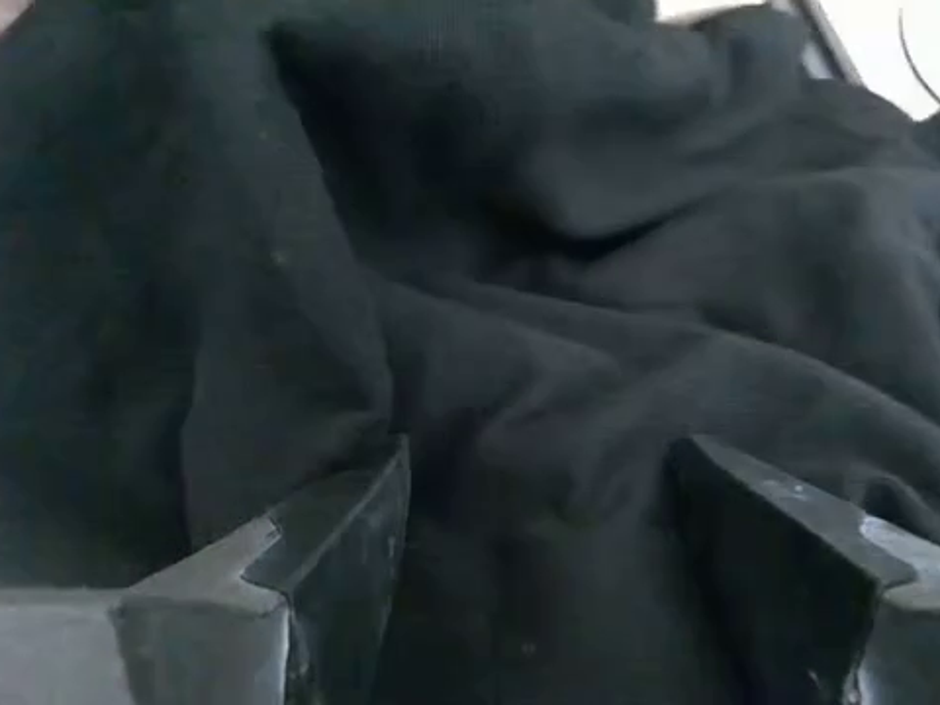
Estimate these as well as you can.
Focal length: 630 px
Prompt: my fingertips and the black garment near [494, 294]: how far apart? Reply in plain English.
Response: 0.034 metres, roughly.

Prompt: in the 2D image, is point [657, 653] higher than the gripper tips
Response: No.

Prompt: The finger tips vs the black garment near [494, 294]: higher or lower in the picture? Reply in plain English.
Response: In the picture, the finger tips appear lower than the black garment near [494, 294].

